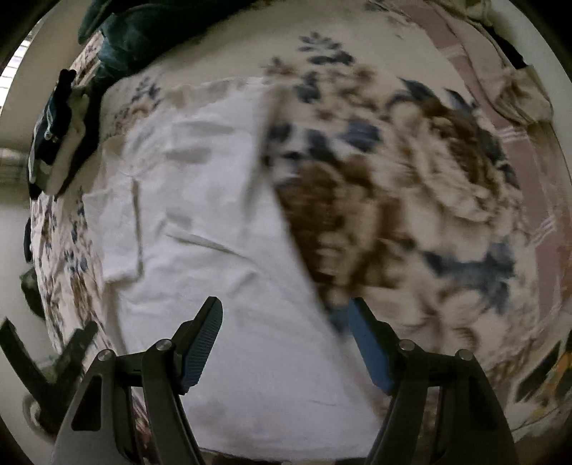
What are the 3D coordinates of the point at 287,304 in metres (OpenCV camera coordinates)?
(0.005, 0.055, 0.191)

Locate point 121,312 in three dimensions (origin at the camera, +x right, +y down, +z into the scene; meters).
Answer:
(-0.244, 0.106, 0.259)

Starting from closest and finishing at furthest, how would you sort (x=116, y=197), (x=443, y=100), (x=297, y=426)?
(x=443, y=100)
(x=297, y=426)
(x=116, y=197)

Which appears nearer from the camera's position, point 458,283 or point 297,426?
point 458,283

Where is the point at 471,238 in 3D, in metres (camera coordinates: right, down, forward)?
(0.176, -0.004, 0.151)

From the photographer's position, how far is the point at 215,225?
0.681 ft

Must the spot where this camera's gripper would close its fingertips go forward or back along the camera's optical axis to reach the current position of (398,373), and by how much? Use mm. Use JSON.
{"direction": "back", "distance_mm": 74}

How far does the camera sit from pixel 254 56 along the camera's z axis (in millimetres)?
204

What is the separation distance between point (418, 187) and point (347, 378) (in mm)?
191

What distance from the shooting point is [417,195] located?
16.6 cm

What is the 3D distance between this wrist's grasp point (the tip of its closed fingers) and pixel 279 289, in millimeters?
64

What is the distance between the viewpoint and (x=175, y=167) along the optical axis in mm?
218

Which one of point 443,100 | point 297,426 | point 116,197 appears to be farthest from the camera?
point 116,197

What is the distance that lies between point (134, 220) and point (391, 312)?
30.7 centimetres

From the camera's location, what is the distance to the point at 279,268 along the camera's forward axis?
19.2 centimetres

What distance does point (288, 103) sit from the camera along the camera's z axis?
203mm

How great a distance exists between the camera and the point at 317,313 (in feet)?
0.605

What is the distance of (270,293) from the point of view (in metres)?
0.195

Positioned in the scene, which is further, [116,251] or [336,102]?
[116,251]

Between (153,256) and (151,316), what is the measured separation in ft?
0.266

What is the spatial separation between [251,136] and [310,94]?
3.21 inches

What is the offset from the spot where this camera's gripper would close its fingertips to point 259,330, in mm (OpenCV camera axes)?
(-23, 48, 71)

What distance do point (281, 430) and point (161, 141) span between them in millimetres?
390

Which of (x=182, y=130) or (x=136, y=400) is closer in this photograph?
(x=182, y=130)

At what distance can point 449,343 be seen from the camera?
0.517 feet

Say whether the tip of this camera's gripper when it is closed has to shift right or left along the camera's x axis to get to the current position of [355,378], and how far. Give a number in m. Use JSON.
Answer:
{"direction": "right", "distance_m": 0.070}

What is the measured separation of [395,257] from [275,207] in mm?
113
